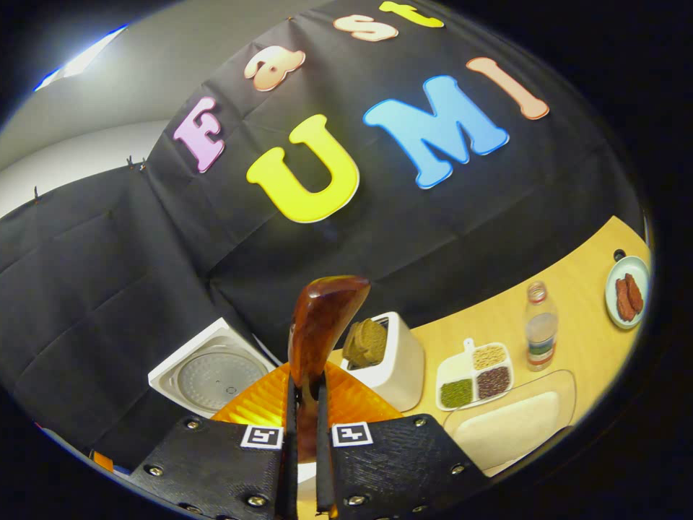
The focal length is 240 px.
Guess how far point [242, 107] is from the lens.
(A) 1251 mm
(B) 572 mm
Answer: (B)
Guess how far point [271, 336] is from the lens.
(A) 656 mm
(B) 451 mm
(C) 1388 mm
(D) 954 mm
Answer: (D)
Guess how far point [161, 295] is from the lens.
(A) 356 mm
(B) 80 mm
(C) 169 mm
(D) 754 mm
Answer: (D)
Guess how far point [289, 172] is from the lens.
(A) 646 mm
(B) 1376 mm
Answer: (A)
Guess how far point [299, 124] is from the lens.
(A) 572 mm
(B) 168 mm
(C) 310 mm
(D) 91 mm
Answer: (A)
